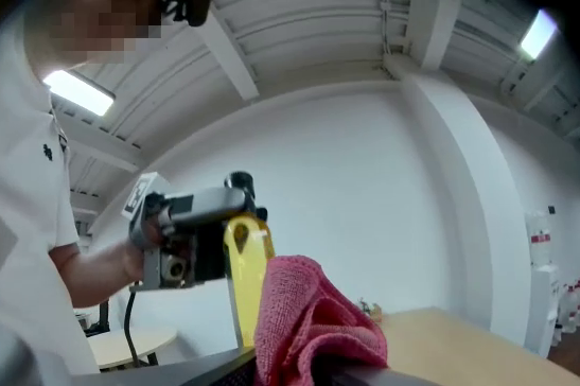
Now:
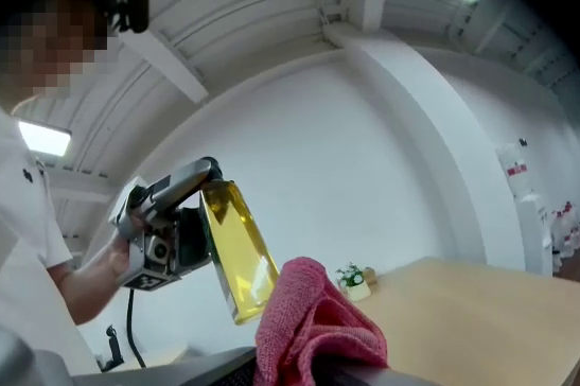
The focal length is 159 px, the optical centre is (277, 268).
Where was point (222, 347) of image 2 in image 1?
[210, 344]
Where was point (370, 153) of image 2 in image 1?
[404, 191]
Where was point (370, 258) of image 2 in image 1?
[379, 295]
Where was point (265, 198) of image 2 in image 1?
[291, 211]
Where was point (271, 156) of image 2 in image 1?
[307, 170]
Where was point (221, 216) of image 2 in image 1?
moved
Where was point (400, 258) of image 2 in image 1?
[408, 302]
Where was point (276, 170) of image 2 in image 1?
[308, 185]
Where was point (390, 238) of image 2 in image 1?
[404, 280]
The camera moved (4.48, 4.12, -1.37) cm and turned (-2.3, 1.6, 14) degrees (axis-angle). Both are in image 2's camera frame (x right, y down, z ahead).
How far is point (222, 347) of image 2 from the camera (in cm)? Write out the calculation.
Same point in image 1: (210, 344)
Lens distortion: too large to triangulate
Estimated depth ~ 128.5 cm
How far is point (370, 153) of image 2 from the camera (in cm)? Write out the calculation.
Same point in image 1: (404, 191)
Lens distortion: too large to triangulate
Estimated depth ~ 81.8 cm
